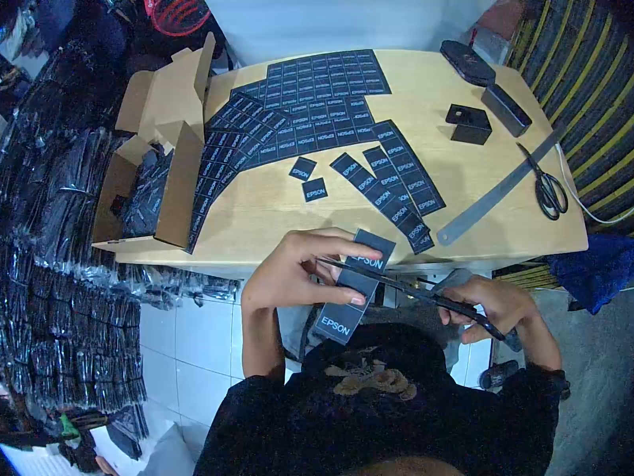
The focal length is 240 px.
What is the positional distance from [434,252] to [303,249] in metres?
0.246

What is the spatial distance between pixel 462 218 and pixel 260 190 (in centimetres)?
36.7

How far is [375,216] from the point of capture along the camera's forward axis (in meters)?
0.394

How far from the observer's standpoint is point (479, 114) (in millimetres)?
349

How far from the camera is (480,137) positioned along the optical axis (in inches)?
14.40

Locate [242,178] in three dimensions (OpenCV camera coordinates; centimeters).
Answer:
(-14.6, -11.7, 45.5)

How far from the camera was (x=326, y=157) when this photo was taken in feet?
1.446

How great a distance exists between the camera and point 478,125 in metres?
0.354

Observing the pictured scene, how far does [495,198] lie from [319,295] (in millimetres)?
382

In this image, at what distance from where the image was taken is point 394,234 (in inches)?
14.87

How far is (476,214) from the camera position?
0.364 metres

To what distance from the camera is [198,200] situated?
1.532 ft

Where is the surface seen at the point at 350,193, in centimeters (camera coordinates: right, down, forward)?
(5.7, -7.6, 40.8)

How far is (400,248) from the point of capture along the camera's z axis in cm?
37.1

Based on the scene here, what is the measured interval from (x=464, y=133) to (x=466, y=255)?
0.742 feet

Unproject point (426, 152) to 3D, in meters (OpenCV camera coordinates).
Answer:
(0.207, -0.160, 0.406)

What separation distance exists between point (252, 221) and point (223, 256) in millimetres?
88
